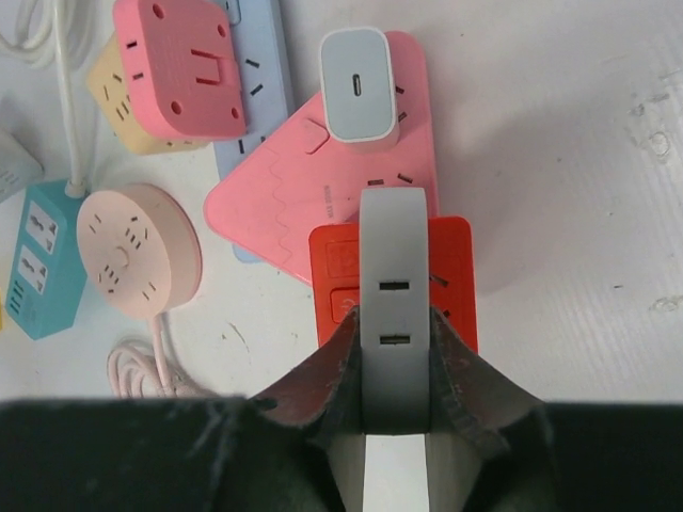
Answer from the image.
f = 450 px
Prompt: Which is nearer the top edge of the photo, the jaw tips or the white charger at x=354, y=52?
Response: The white charger at x=354, y=52 is closer to the top edge than the jaw tips.

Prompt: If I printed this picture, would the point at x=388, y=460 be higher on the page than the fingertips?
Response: No.

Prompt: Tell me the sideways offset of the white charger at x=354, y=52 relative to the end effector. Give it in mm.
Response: 15 millimeters to the left.

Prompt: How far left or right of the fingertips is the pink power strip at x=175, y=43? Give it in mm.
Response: Just about 99 millimeters to the left.

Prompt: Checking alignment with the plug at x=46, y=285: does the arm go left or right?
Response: The answer is left.

